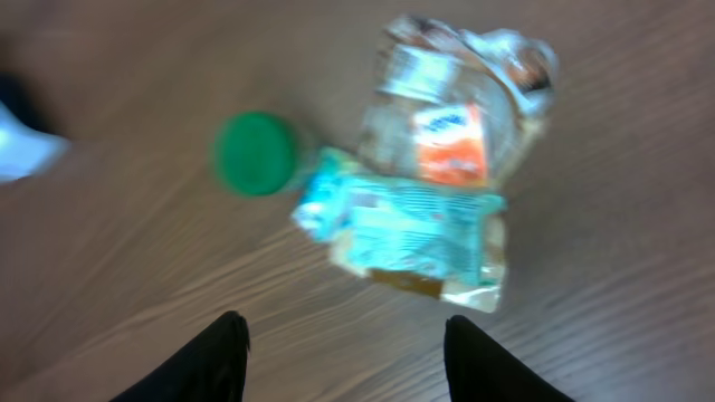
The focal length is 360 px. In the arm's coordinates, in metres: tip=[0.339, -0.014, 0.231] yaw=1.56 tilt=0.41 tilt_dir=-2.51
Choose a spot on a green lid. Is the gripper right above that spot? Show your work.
Green lid: pixel (257, 146)
Where the gripper would land: (416, 222)
Offset right in the image ≈ -0.117 m
Offset up in the image ≈ 0.054 m
Image right, in the arm's axes = (cos(yaw), sin(yaw)) = (cos(1.56), sin(1.56)) = (0.011, 1.000)
Image up, in the arm's axes = (-sin(yaw), cos(yaw)) = (-1.000, 0.011)
Move = offset right × image right + offset up × image up = -0.117 × (0.011, 1.000) + 0.054 × (-1.000, 0.011) = (-0.055, -0.116) m
Target = tip + move = (0.339, -0.014) + (-0.055, -0.116) = (0.284, -0.130) m
Distance to move = √((-0.055)² + (-0.116)²) = 0.128 m
Lined up (within 0.02 m)? 0.128 ≥ 0.02, so no
